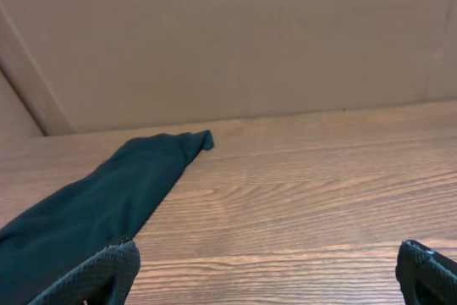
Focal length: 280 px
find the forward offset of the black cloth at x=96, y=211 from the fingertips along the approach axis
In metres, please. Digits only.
0.210
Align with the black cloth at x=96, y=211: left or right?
left
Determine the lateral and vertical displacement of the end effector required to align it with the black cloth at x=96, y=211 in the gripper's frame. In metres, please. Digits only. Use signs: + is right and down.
(-0.220, 0.148)
